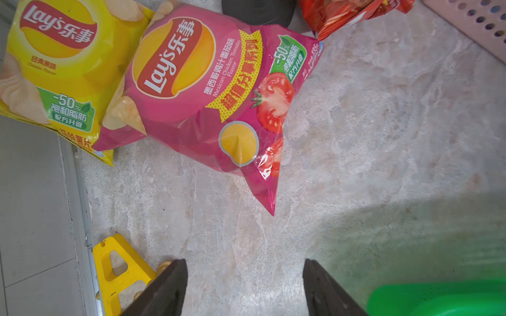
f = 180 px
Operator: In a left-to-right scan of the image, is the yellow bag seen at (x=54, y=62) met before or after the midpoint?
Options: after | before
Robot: before
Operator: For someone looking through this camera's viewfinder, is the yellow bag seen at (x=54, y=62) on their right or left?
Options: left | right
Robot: left
